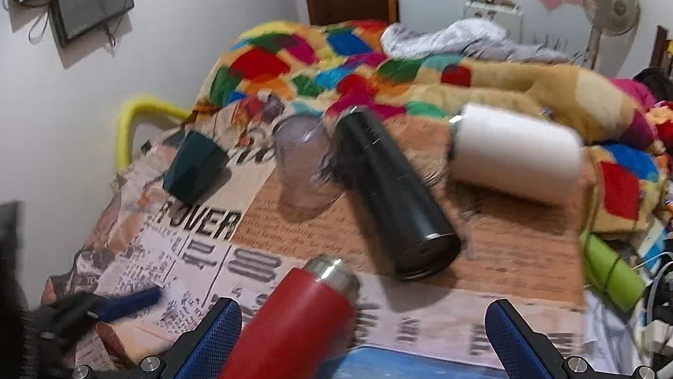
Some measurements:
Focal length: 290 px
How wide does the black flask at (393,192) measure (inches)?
2.2 in
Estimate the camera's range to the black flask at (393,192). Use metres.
0.235 m
